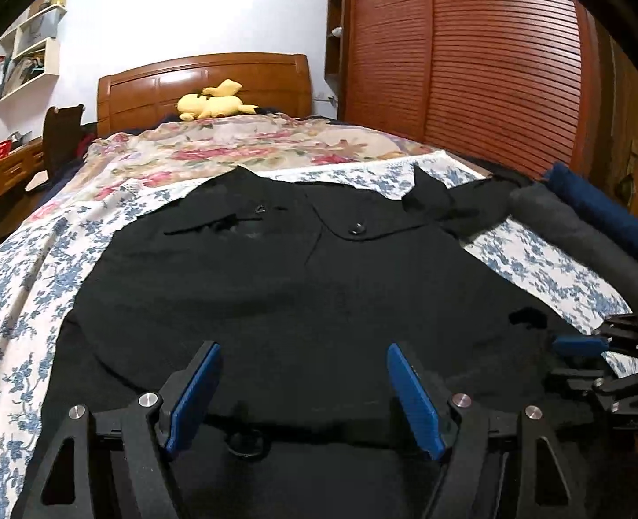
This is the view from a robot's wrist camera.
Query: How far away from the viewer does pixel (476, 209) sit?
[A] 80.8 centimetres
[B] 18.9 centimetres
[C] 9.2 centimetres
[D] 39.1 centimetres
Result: D
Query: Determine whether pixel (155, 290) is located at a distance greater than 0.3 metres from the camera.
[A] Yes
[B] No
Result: B
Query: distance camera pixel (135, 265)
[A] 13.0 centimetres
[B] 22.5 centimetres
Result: B
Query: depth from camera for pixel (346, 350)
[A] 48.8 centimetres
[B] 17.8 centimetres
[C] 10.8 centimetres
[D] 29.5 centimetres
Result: B
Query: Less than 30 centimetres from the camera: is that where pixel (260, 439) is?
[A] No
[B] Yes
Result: B
